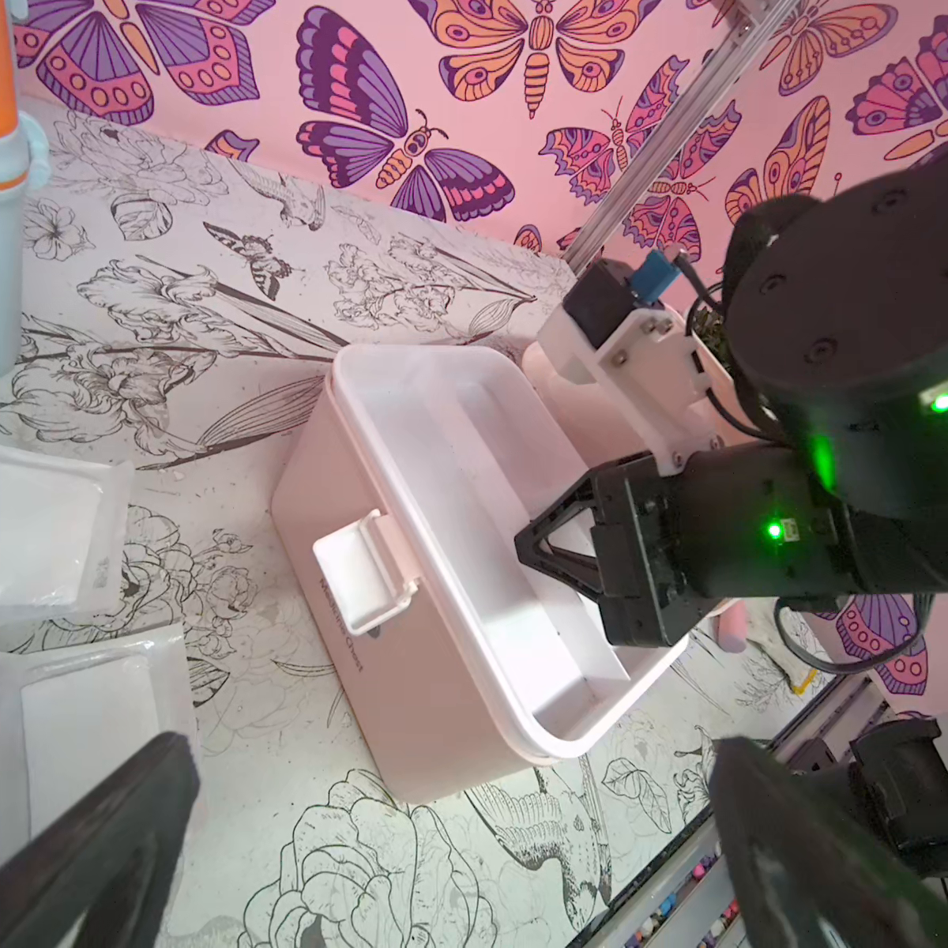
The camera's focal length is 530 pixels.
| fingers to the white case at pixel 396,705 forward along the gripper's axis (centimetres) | 13.6 |
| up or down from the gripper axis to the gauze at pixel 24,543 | down |
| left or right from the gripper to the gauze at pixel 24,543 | left |
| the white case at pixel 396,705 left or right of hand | left |
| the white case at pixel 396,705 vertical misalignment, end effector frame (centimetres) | 14.6 down |
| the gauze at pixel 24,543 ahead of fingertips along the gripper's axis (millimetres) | 166 |
